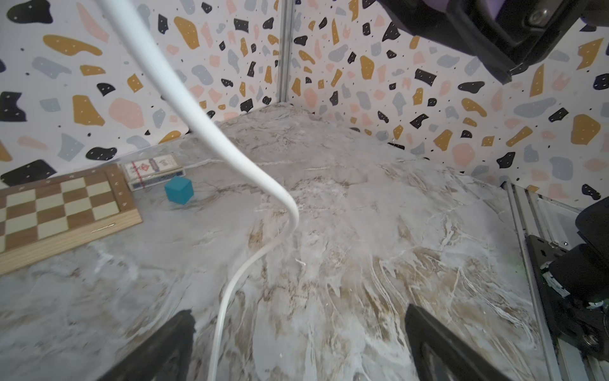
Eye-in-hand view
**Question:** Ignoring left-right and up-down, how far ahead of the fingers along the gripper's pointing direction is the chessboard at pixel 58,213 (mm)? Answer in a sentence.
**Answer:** Measured along the approach axis, the fingertips are short of the chessboard at pixel 58,213 by 174 mm.

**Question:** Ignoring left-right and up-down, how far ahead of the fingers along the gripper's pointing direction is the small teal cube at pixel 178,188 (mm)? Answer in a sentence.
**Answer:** Measured along the approach axis, the fingertips are short of the small teal cube at pixel 178,188 by 248 mm.

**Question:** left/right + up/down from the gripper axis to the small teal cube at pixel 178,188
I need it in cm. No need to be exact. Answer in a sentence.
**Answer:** The alignment correction needed for the small teal cube at pixel 178,188 in the gripper's own frame is 19 cm left and 5 cm down.

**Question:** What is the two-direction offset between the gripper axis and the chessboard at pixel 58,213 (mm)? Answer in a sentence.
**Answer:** In the gripper frame, pointing the fingers straight at the chessboard at pixel 58,213 calls for a shift of 311 mm left and 51 mm down.

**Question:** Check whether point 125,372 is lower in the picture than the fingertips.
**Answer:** Yes.

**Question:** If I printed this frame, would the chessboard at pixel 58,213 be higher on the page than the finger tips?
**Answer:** Yes.

